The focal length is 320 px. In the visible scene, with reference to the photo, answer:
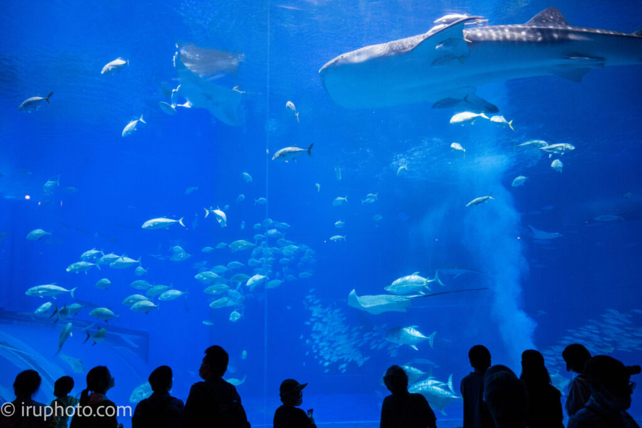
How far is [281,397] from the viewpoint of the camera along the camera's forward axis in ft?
6.78

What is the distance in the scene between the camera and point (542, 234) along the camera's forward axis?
63.0ft

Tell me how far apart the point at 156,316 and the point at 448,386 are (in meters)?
14.0

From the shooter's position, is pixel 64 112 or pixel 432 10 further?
pixel 64 112

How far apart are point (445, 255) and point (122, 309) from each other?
18000 millimetres

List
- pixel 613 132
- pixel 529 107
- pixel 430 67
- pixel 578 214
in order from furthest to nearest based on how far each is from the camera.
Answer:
pixel 578 214, pixel 613 132, pixel 529 107, pixel 430 67

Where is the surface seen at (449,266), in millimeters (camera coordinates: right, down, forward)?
(5289, 2162, 13234)

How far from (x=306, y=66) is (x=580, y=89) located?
28.9 feet

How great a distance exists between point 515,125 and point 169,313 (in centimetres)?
1729

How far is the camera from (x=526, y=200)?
811 inches

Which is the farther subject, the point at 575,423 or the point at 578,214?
the point at 578,214

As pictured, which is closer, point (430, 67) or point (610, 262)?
point (430, 67)

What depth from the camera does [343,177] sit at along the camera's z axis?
20.4 m

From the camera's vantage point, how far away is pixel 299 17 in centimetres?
775

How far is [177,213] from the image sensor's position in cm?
1972

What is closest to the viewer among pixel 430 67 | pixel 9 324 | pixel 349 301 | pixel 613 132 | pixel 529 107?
pixel 430 67

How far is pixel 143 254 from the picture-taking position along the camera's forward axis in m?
17.7

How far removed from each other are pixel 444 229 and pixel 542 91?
13.8 m

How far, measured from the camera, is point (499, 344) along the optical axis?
20141 millimetres

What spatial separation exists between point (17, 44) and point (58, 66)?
3.38ft

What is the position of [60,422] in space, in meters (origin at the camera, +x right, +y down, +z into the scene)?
(-1.78, 1.42, 2.20)

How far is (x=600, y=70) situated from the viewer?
9195 millimetres

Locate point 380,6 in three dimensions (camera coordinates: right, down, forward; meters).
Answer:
(1.39, -4.82, 7.48)
